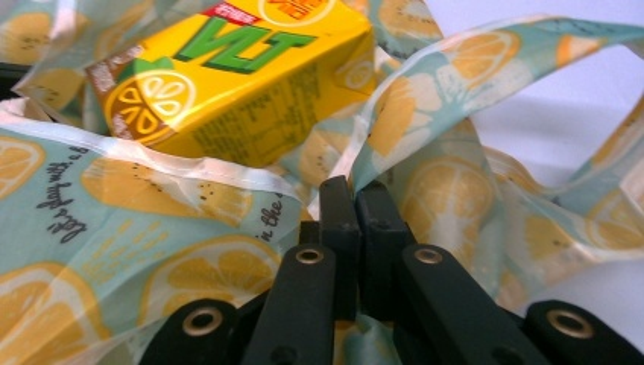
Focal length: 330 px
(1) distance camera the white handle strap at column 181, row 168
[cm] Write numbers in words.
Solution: Ten centimetres.
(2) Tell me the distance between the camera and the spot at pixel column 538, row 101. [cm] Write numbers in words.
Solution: Sixteen centimetres.
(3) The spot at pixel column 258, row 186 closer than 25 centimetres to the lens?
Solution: Yes.
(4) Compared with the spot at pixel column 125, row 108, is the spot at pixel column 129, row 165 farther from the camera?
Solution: No.
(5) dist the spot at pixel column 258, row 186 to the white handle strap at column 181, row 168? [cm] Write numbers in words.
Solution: Two centimetres.
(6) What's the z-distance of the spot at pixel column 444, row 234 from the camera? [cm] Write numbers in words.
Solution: Nine centimetres.
